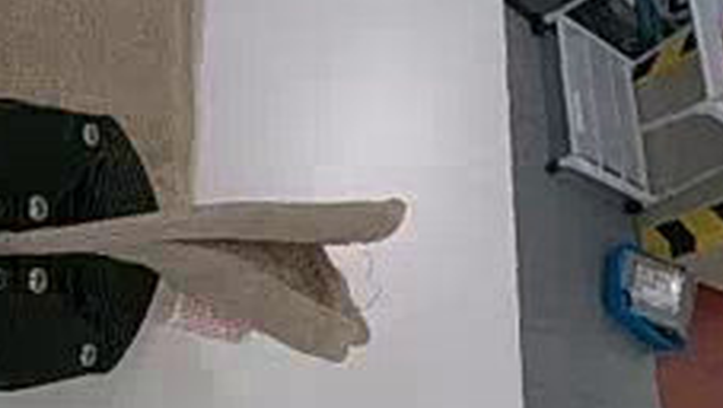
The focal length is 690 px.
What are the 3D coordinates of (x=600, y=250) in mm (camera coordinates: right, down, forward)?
(728, 141, 2072)

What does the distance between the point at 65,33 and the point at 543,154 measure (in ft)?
6.141

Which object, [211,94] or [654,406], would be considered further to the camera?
[654,406]

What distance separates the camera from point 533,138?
6.746 ft

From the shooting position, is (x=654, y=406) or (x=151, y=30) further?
(x=654, y=406)

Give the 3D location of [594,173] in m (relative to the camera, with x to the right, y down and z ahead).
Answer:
(0.686, -0.088, 2.018)

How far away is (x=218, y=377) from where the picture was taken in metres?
0.332

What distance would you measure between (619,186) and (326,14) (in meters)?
1.804

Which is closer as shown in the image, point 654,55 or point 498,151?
point 498,151

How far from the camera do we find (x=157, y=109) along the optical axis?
0.331 metres

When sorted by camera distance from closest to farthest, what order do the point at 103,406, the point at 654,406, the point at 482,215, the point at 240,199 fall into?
the point at 103,406, the point at 240,199, the point at 482,215, the point at 654,406

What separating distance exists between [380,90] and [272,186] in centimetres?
12.1

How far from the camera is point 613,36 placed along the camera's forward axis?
2.447 metres

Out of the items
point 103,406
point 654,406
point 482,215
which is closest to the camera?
point 103,406

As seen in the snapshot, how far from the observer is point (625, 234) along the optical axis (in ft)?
7.188

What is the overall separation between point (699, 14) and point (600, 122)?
1.373ft

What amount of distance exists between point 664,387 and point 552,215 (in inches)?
25.44

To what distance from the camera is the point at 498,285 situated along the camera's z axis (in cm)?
47.1

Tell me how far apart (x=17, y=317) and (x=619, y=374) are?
200.0 centimetres

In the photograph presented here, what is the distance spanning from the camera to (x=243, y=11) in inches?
16.73

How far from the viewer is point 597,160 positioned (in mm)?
2039

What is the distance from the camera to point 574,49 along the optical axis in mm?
2179

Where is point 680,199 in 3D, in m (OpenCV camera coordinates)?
(0.980, -0.014, 2.087)
